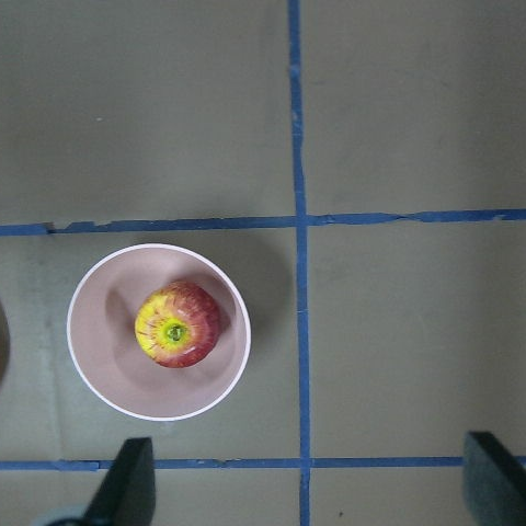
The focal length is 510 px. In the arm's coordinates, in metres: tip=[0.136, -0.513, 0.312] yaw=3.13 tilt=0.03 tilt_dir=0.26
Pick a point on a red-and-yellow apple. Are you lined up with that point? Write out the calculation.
Red-and-yellow apple: pixel (179, 323)
Going straight down, the gripper lands at: (292, 291)
Error right in the picture ≈ -0.094 m
Error up in the picture ≈ -0.016 m
Picture right, in the arm's axes = (cos(yaw), sin(yaw)) = (cos(3.13), sin(3.13)) = (-1.000, 0.012)
Picture up, in the arm's axes = (-sin(yaw), cos(yaw)) = (-0.012, -1.000)
Move = error right × picture right + error up × picture up = -0.094 × (-1.000, 0.012) + (-0.016) × (-0.012, -1.000) = (0.094, 0.015) m
New position = tip + move = (0.136, -0.513) + (0.094, 0.015) = (0.230, -0.498) m
Length of the move = √(0.094² + 0.015²) = 0.095 m
Lined up (within 0.02 m)? 0.095 ≥ 0.02, so no
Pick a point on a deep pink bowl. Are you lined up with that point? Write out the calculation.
Deep pink bowl: pixel (100, 361)
Going straight down, the gripper lands at: (292, 291)
Error right in the picture ≈ -0.167 m
Error up in the picture ≈ -0.052 m
Picture right, in the arm's axes = (cos(yaw), sin(yaw)) = (cos(3.13), sin(3.13)) = (-1.000, 0.012)
Picture up, in the arm's axes = (-sin(yaw), cos(yaw)) = (-0.012, -1.000)
Move = error right × picture right + error up × picture up = -0.167 × (-1.000, 0.012) + (-0.052) × (-0.012, -1.000) = (0.168, 0.050) m
New position = tip + move = (0.136, -0.513) + (0.168, 0.050) = (0.304, -0.463) m
Length of the move = √(0.168² + 0.050²) = 0.175 m
Lined up (within 0.02 m)? 0.175 ≥ 0.02, so no
